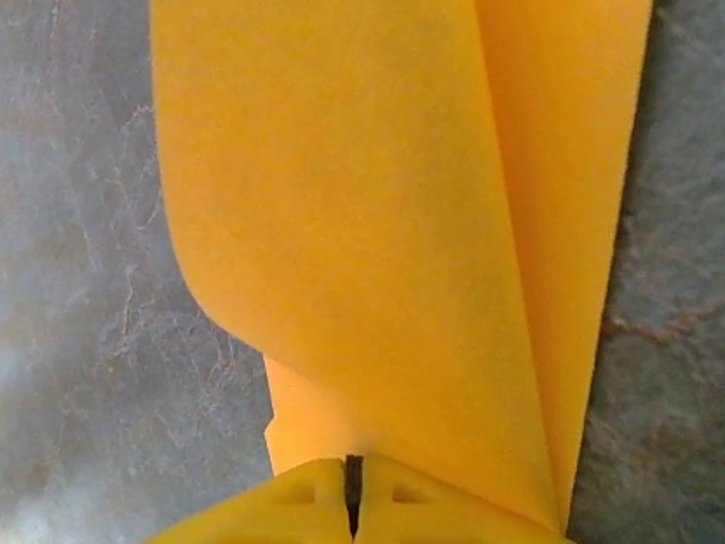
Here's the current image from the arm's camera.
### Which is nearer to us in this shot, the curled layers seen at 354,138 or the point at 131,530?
curled layers seen at 354,138

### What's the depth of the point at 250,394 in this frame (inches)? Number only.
4.8

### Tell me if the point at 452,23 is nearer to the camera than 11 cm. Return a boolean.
true

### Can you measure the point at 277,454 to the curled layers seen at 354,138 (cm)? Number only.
6.1

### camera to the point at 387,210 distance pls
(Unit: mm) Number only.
72

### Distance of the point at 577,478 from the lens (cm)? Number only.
7.0

